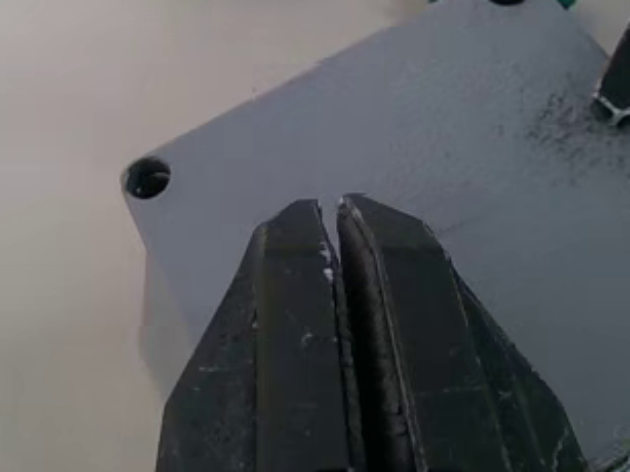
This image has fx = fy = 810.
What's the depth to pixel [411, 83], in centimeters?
12.9 centimeters
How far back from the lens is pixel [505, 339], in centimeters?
7.3 centimeters
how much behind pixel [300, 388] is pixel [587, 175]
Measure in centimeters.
5.4 centimeters
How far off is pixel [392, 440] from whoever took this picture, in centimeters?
6.3 centimeters
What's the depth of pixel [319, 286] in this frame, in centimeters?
7.5 centimeters
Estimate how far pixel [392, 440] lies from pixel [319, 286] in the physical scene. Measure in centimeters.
1.7 centimeters
